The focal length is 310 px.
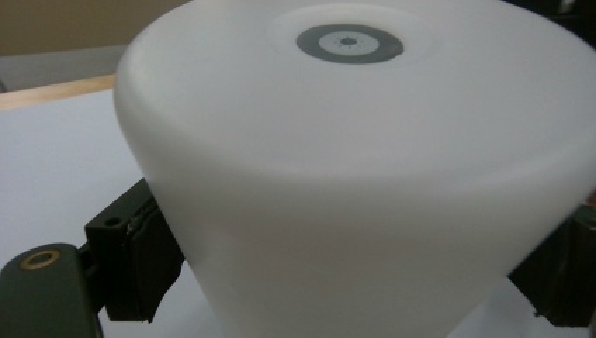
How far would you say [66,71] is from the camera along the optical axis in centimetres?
137.5

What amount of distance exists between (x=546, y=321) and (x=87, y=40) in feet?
5.800

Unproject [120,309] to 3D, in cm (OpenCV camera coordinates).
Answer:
(-4.3, 3.4, 7.4)

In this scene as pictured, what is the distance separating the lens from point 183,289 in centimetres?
18.5

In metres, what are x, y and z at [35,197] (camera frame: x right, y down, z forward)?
(-0.193, 0.021, 0.223)

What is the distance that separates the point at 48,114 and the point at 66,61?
1374 millimetres

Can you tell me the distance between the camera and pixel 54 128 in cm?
29.2

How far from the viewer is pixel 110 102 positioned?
1.139 ft

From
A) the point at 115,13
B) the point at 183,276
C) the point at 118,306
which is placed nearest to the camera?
the point at 118,306

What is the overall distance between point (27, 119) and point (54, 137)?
0.048 metres

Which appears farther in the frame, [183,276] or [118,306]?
[183,276]

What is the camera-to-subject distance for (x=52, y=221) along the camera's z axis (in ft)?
0.687

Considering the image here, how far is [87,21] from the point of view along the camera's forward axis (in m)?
1.348

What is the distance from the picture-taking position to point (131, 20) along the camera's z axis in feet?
4.864

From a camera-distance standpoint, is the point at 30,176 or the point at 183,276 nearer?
the point at 183,276

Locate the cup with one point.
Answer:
[352,175]

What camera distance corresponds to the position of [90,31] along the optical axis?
1374mm

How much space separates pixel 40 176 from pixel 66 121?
8.8cm
